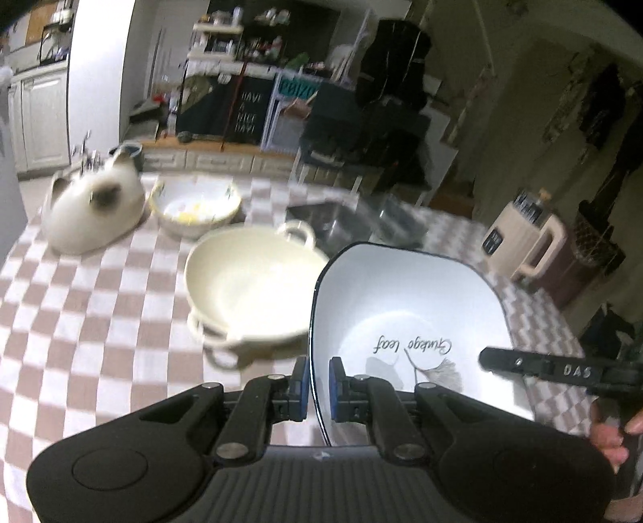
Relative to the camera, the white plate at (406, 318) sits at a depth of 207 millimeters.
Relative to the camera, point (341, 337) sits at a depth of 182 millimeters.
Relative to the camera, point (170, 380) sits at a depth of 270 millimeters.
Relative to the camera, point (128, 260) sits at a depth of 351 millimeters.
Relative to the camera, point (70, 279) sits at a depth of 297 millimeters.
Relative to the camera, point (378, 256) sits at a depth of 191 millimeters.
